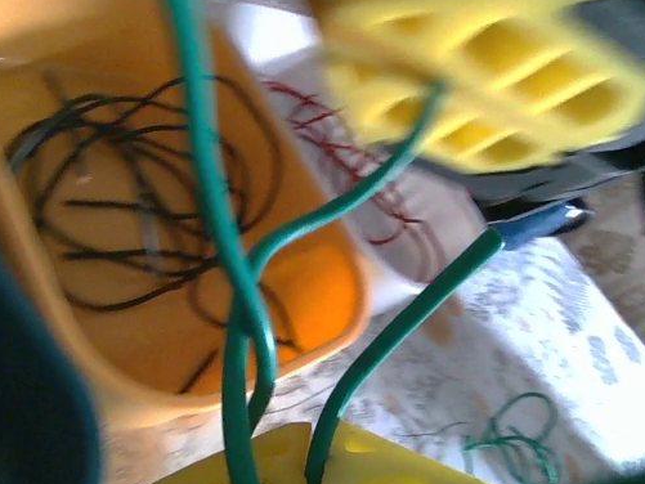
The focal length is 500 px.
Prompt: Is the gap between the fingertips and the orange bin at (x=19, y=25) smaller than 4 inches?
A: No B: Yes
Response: A

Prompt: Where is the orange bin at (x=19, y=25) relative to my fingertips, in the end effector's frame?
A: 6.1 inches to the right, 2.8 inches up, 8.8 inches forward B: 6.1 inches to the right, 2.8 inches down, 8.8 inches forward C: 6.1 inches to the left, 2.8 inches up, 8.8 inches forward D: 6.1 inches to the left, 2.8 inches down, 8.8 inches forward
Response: C

